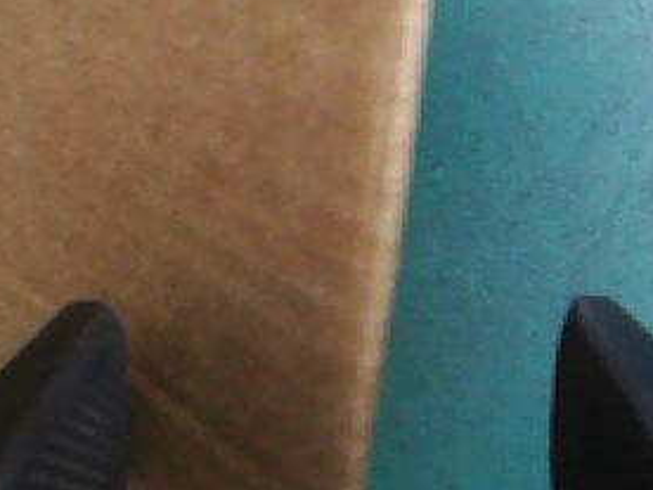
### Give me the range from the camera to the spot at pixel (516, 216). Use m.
0.211

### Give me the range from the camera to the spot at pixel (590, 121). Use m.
0.205

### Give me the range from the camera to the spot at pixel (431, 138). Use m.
0.208

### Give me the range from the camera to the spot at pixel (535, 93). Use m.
0.204

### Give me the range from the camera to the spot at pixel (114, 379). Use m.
0.116

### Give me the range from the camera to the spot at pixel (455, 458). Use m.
0.227

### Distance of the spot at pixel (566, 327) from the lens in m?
0.117

